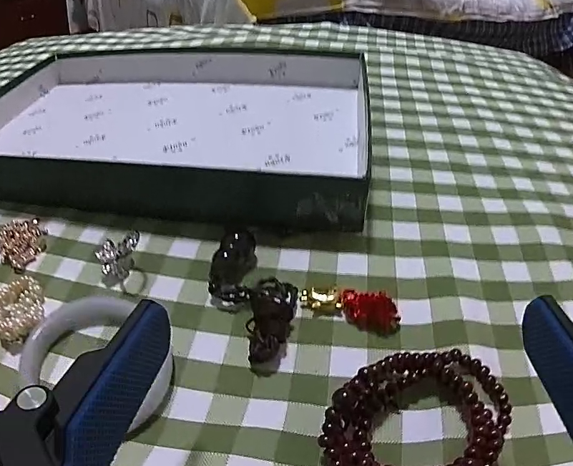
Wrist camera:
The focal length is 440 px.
Please tell me whether the spot at 1,19 or the spot at 442,378 is farther from the camera.
A. the spot at 442,378
B. the spot at 1,19
B.
The spot at 540,39 or the spot at 276,334, which one's closer?
A. the spot at 540,39
B. the spot at 276,334
B.
How far from the spot at 442,378 is the spot at 36,269?
A. 34.3 centimetres
B. 11.8 centimetres
C. 20.1 centimetres
D. 58.4 centimetres
C.
